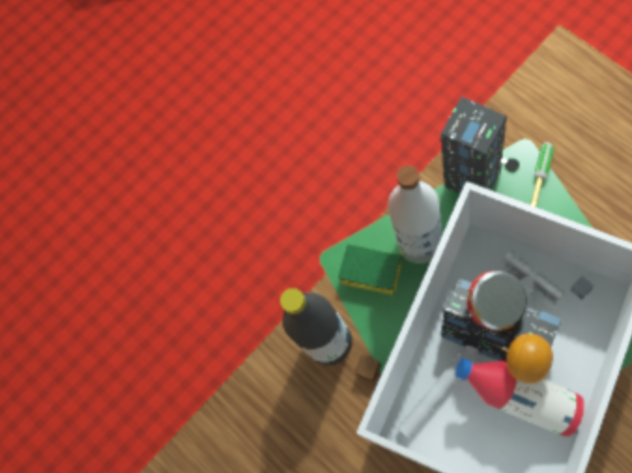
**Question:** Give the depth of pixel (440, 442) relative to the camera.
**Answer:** 1.24 m

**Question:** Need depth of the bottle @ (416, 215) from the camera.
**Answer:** 1.14 m

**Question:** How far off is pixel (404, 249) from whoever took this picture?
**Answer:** 1.29 m

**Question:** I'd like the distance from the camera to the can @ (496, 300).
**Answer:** 1.14 m

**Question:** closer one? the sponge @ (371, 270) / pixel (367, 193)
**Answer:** the sponge @ (371, 270)

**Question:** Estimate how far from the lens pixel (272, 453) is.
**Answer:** 1.29 m

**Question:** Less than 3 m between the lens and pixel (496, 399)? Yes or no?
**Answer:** yes

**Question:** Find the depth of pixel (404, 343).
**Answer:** 1.15 m

